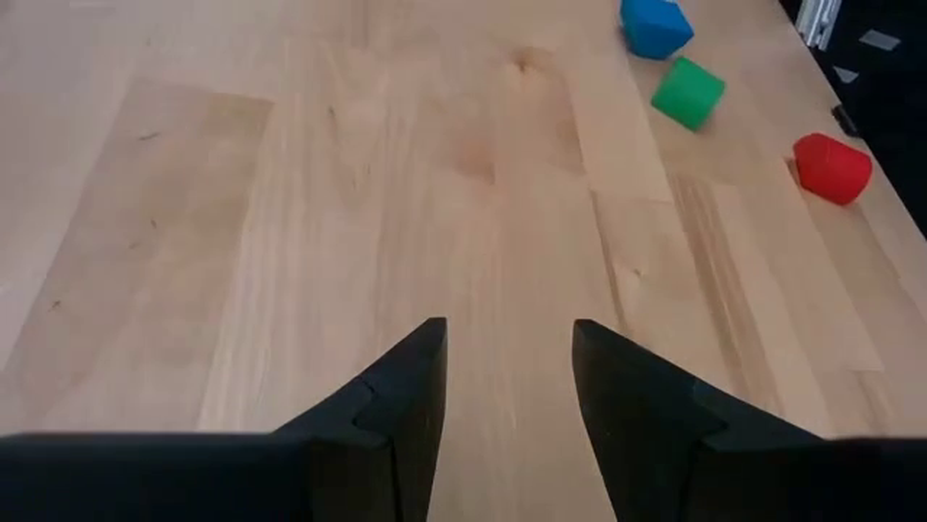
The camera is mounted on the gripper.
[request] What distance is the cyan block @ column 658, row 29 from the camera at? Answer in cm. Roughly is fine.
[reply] That's 27 cm.
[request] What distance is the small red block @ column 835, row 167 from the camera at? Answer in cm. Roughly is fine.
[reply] That's 26 cm.
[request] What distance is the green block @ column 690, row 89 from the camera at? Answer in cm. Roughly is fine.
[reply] That's 26 cm.
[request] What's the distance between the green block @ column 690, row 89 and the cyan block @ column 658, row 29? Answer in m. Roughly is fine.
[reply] 0.05 m or so.
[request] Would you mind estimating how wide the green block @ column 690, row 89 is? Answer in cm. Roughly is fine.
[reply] Close to 3 cm.
